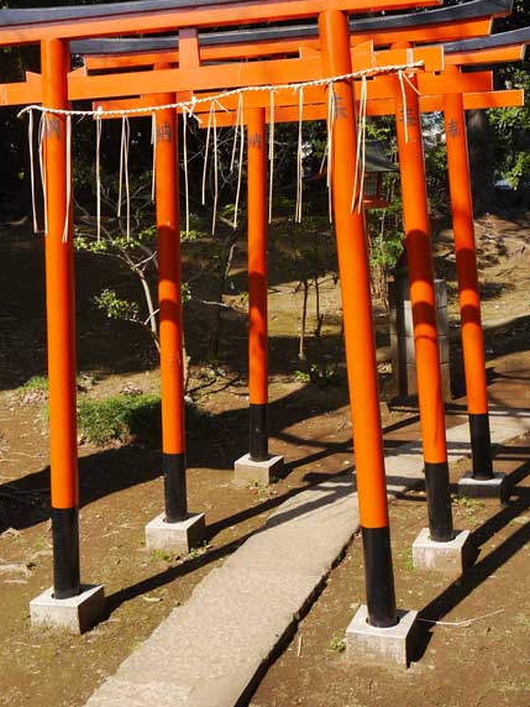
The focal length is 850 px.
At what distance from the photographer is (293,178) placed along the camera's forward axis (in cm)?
1702

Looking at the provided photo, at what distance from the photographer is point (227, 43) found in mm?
5048

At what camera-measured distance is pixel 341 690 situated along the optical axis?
416 cm

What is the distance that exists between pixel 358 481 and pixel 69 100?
102 inches

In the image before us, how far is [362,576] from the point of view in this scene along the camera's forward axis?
5.40 meters

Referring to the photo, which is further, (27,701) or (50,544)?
(50,544)

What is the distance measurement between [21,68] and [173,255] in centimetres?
1278

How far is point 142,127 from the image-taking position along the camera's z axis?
19.6 meters

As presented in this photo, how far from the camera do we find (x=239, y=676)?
13.8 ft

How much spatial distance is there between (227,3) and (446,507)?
325cm

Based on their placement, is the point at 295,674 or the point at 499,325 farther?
the point at 499,325

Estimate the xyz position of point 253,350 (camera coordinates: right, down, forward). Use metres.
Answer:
(-0.09, -0.03, 7.13)

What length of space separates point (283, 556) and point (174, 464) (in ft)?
3.27

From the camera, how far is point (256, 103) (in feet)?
16.0

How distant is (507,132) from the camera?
1611 cm

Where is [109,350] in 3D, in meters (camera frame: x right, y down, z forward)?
(-2.16, -0.05, 11.88)

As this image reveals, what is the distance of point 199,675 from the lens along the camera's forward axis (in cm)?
422

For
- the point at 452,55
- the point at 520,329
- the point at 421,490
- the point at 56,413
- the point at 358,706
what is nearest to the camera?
the point at 358,706

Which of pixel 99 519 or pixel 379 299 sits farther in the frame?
pixel 379 299

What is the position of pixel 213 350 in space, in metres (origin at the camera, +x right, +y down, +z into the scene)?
(-0.65, -0.04, 10.75)

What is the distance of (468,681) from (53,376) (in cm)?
268

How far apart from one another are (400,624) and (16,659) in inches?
79.9

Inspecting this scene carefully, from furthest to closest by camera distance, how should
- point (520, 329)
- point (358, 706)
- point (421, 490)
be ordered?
point (520, 329), point (421, 490), point (358, 706)
